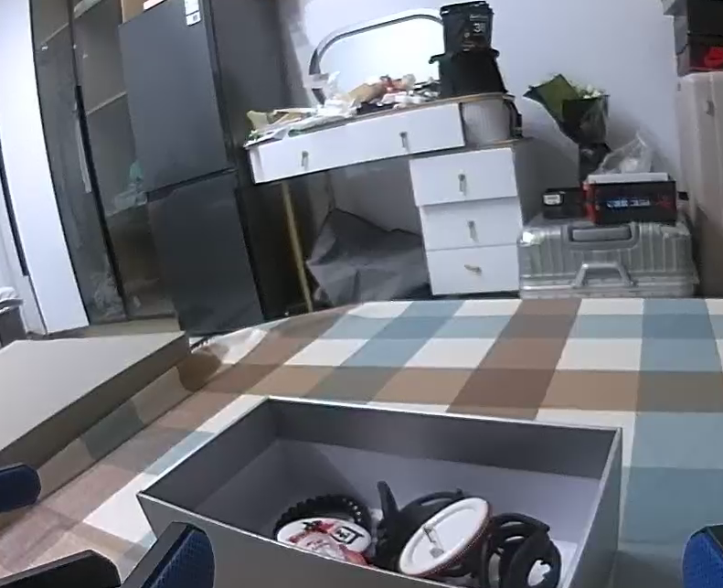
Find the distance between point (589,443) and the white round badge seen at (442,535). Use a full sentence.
Between point (589,443) and the white round badge seen at (442,535), the distance is 3 inches.
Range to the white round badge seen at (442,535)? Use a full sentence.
The depth of the white round badge seen at (442,535) is 8 inches.
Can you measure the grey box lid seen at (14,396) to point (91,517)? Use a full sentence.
A straight line from the grey box lid seen at (14,396) to point (91,517) would be 9 inches long.
